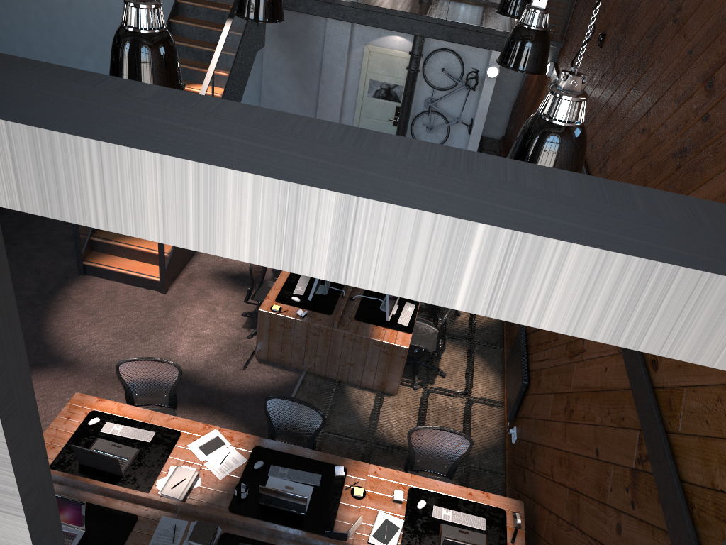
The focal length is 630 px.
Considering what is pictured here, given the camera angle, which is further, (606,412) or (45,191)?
(606,412)

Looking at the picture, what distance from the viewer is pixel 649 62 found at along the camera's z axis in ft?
16.6

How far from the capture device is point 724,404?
2839 millimetres

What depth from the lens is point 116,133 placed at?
369mm

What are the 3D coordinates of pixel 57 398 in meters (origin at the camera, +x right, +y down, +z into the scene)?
(-3.19, 1.31, 6.56)

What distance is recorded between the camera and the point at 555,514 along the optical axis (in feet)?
16.0

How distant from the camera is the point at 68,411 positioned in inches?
218

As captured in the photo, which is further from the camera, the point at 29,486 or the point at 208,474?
the point at 208,474

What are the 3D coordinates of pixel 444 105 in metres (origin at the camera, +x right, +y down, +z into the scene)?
(1.49, -3.07, 11.55)

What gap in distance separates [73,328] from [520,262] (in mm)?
7965

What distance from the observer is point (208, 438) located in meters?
5.51

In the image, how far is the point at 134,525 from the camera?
4.74m

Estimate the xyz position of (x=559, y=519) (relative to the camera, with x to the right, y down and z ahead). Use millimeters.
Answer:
(1484, 1865, 4760)

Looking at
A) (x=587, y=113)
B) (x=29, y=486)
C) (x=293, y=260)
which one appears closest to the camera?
(x=293, y=260)

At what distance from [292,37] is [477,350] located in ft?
22.6

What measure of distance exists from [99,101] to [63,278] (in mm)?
8642

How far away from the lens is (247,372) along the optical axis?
727 cm

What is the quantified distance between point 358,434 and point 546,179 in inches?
260

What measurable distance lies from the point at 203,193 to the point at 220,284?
8.42 metres

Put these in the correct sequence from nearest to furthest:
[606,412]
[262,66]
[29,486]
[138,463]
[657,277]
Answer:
[657,277] → [29,486] → [606,412] → [138,463] → [262,66]

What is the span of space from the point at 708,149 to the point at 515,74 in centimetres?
1106

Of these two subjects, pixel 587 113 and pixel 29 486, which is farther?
pixel 587 113

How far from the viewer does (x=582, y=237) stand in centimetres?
35
